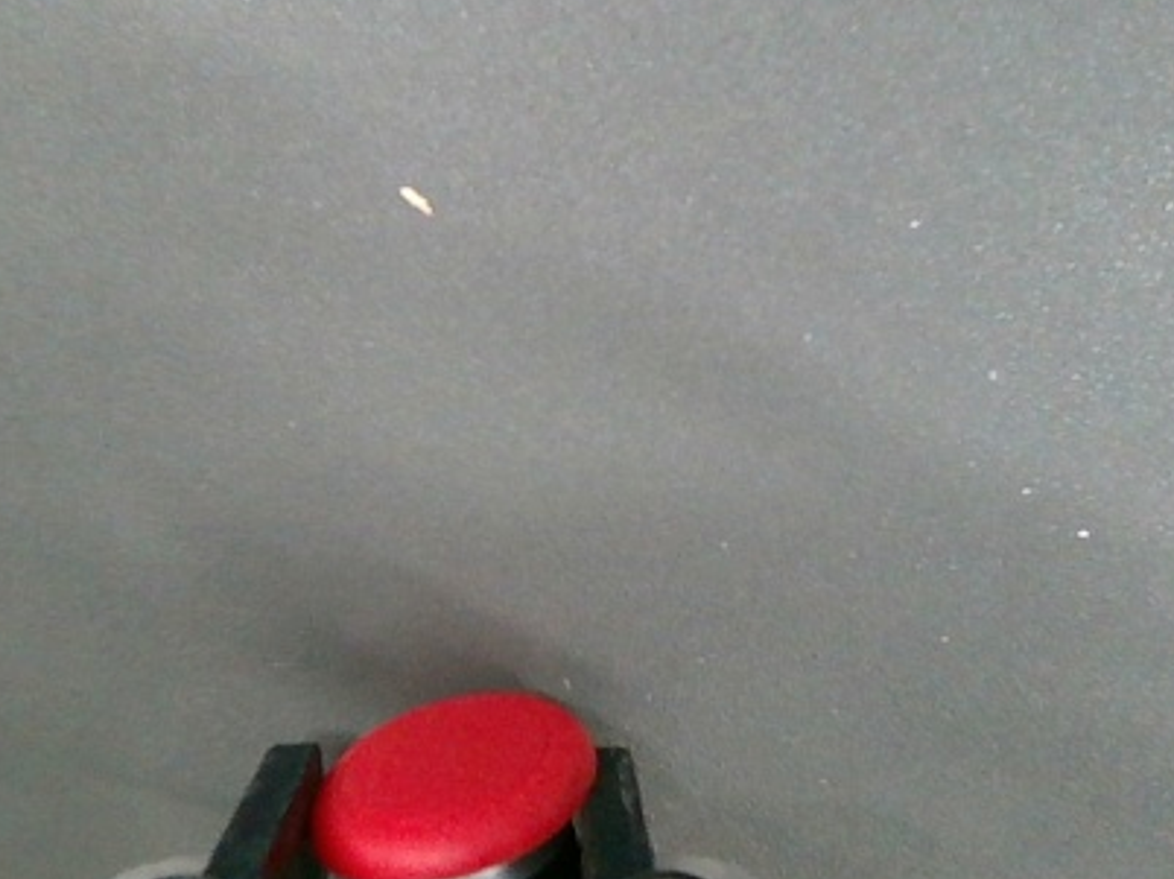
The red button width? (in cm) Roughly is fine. Around 4 centimetres.
